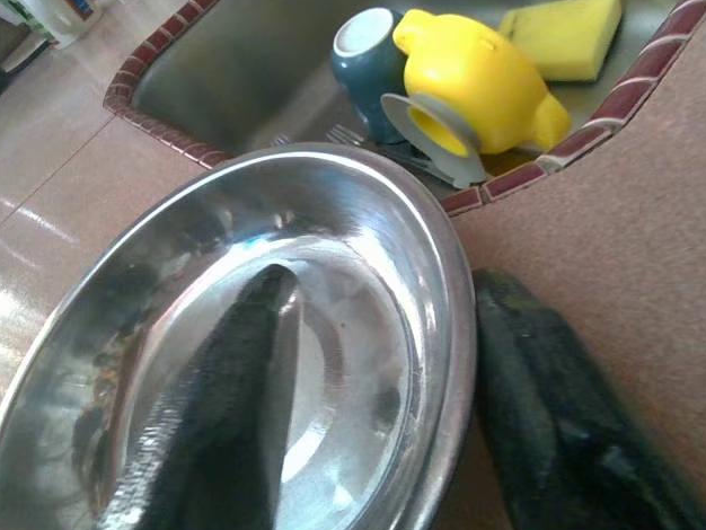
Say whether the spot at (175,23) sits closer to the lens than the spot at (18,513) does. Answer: no
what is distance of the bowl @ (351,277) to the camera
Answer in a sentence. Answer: Looking through the camera, the bowl @ (351,277) is about 147 millimeters away.
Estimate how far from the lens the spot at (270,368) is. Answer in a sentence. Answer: The camera's distance to the spot at (270,368) comes out to 73 millimeters.
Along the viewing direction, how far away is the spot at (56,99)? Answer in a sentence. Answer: The camera depth at the spot at (56,99) is 439 millimeters.
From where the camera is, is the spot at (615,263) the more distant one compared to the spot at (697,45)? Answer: no
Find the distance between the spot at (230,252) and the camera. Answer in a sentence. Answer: The camera's distance to the spot at (230,252) comes out to 175 millimeters.
